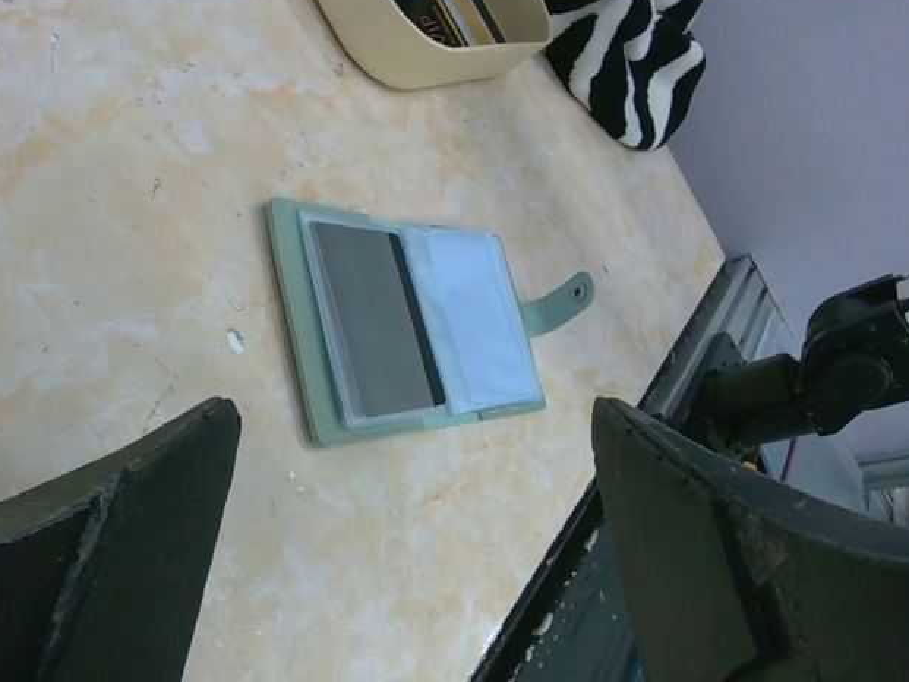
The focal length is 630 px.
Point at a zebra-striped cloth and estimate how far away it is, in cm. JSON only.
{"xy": [622, 53], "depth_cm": 51.3}
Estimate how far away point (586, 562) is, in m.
0.332
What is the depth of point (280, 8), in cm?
31.4
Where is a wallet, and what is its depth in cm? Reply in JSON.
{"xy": [412, 324], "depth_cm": 28.9}
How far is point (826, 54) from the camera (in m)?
0.634
